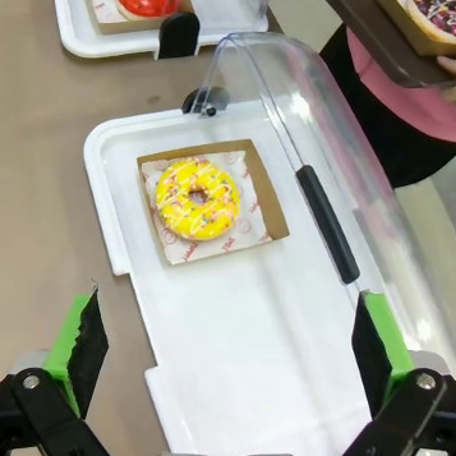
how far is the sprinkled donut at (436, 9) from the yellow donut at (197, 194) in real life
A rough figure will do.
34 centimeters
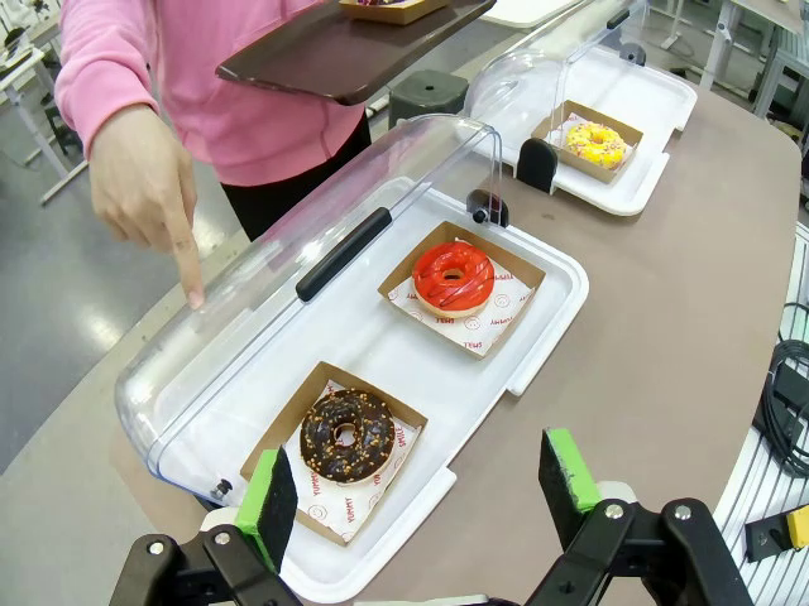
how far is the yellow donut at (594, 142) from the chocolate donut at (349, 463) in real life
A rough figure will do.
56 centimeters
